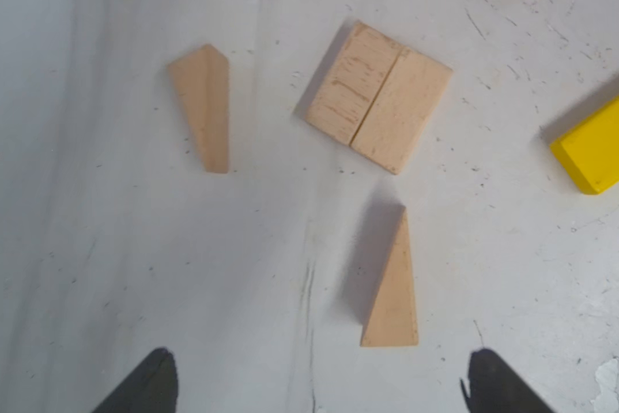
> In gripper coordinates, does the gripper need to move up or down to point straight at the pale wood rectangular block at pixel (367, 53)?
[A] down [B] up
B
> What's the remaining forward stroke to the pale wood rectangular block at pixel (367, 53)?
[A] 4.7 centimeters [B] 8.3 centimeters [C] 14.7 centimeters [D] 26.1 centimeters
C
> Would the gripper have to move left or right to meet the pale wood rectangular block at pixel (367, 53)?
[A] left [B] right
B
